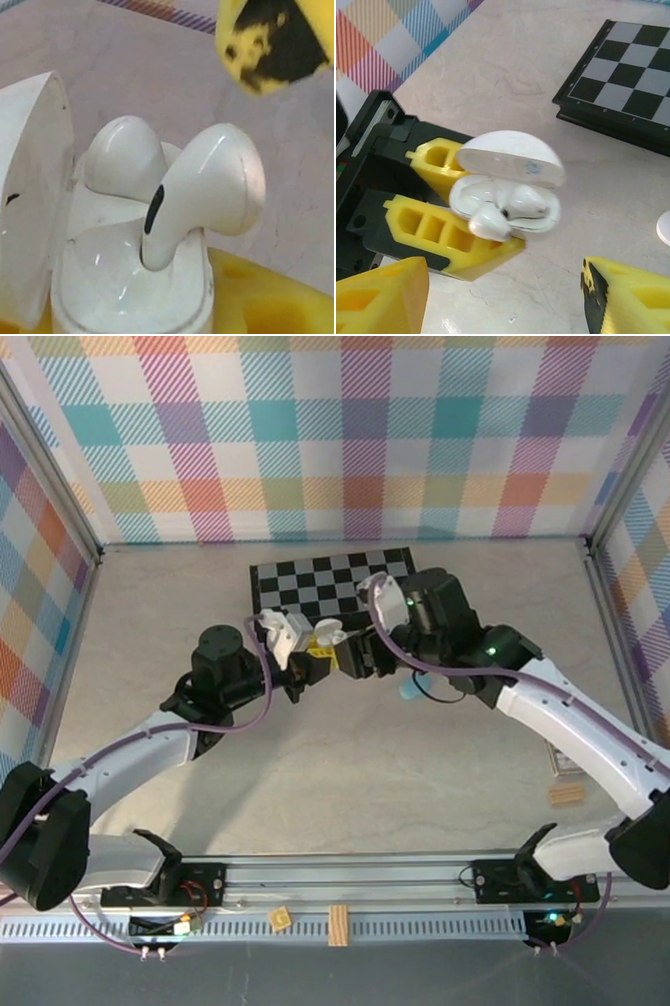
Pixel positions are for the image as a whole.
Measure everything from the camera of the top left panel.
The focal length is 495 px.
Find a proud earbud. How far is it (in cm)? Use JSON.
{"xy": [176, 213], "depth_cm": 6.3}
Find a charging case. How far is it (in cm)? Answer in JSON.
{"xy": [127, 300], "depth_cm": 5.6}
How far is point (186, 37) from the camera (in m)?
0.69
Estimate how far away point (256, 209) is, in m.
0.06
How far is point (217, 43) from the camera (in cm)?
10.3
